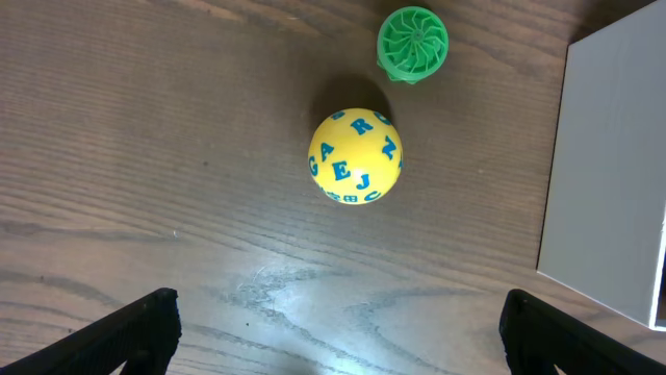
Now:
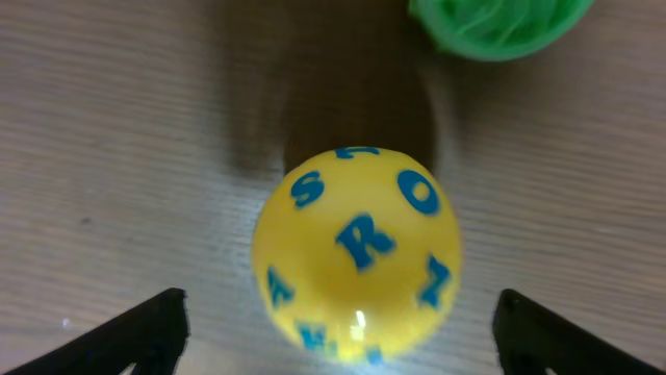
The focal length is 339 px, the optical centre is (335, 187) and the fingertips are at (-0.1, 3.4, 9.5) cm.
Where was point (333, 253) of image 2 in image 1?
[349, 130]
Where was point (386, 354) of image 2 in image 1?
[370, 176]
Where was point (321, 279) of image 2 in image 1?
[344, 140]
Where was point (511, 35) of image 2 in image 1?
[415, 69]
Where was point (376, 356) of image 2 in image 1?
[366, 179]
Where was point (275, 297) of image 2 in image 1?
[324, 155]
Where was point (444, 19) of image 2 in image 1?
[389, 62]
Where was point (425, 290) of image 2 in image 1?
[385, 147]
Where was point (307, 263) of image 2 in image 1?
[339, 135]
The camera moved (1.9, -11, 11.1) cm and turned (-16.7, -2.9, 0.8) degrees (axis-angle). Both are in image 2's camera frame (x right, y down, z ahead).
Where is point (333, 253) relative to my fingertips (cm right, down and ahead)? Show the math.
In image 1: (349, 130)
Lens distortion: small
Corrected for the turn = (349, 130) rotated by (16.7, 2.9, -0.8) degrees = (367, 19)
Shift in y = 19 − 253 = -234 px
Pixels from centre = 19 − 187 = -168 px
Depth = (focal length × move down − pixels from centre × move ahead) / shift = (339 × (-11) − (-168) × 11.1) / (-234) = (-3729 − (-1864.8)) / (-234) = -1864.2 / (-234) = 8.0 cm
Right of the camera = (x − centre x) × depth / focal length = (333 − 335) × 8.0 / 339 = 0.0 cm
Down from the camera = (y − centre y) × depth / focal length = (253 − 187) × 8.0 / 339 = 1.6 cm
Offset = (right, down, depth) − fingertips = (0.0, 1.6, 8.0) − (-0.1, 3.4, 9.5) = (0.1, -1.8, -1.5) cm
Between the fingers? no
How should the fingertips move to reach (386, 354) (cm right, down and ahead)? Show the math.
In image 1: (370, 176)
Lens distortion: small
Corrected for the turn = (370, 176) rotated by (16.7, 2.9, -0.8) degrees = (389, 72)
Shift in y = 72 − 354 = -282 px
Pixels from centre = 72 − 187 = -115 px
Depth = (focal length × move down − pixels from centre × move ahead) / shift = (339 × (-11) − (-115) × 11.1) / (-282) = (-3729 − (-1276.5)) / (-282) = -2452.5 / (-282) = 8.7 cm
Right of the camera = (x − centre x) × depth / focal length = (386 − 335) × 8.7 / 339 = 1.3 cm
Down from the camera = (y − centre y) × depth / focal length = (354 − 187) × 8.7 / 339 = 4.3 cm
Offset = (right, down, depth) − fingertips = (1.3, 4.3, 8.7) − (-0.1, 3.4, 9.5) = (1.4, 0.9, -0.8) cm
Between the fingers? yes
